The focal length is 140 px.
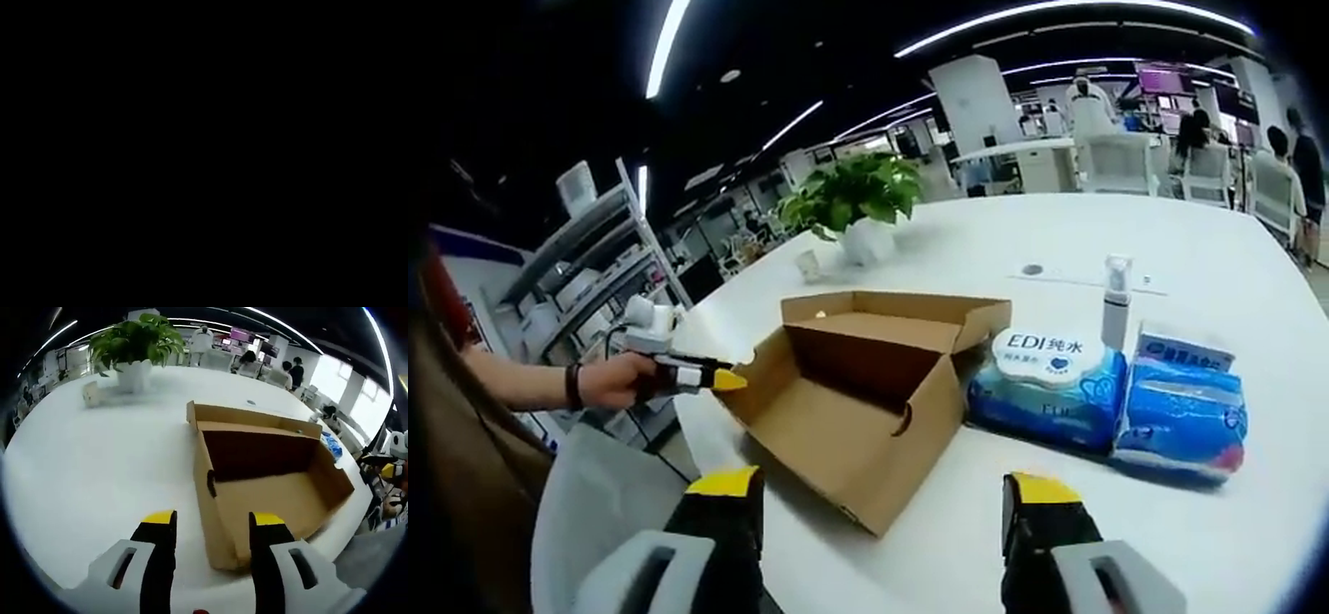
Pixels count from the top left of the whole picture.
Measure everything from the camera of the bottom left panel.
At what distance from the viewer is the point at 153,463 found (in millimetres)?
228

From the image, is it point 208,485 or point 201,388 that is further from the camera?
point 201,388

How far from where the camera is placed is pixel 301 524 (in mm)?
187

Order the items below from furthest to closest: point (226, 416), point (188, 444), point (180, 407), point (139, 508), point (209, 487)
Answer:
point (180, 407) → point (226, 416) → point (188, 444) → point (139, 508) → point (209, 487)

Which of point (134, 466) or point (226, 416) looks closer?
point (134, 466)

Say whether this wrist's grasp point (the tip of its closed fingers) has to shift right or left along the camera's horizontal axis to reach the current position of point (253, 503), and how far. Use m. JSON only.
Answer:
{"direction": "right", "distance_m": 0.073}

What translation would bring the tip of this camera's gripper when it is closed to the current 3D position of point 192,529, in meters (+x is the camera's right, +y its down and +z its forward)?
(-0.021, 0.046, 0.044)

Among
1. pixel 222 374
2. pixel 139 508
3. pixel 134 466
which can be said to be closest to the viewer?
pixel 139 508

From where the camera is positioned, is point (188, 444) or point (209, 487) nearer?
point (209, 487)

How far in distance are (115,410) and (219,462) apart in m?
0.352

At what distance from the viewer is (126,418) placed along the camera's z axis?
30.2cm

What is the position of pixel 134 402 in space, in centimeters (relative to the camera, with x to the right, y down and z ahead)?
(-24.1, -17.8, 36.1)

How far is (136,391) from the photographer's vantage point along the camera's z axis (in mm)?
416

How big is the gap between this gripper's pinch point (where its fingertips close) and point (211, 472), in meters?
0.037

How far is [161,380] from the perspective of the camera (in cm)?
53.0

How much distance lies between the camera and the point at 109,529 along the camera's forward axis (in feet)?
0.441

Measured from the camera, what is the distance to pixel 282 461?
26.2 centimetres

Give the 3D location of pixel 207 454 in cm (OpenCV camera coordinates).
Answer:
(-0.2, -0.4, 14.7)

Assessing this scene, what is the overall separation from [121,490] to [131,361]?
393 millimetres

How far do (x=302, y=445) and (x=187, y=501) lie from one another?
0.253m

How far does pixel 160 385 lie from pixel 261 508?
22.14 inches

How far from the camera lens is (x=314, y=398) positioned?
337.7 centimetres

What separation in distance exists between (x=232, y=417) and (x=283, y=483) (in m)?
0.201

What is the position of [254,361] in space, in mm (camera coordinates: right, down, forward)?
(940, -2032, 2207)

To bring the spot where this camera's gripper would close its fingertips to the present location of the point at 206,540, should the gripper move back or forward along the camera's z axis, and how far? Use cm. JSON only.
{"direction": "forward", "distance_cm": 3.1}

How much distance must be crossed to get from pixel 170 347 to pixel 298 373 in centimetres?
366.6

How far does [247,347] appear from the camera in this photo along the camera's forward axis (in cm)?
266.7
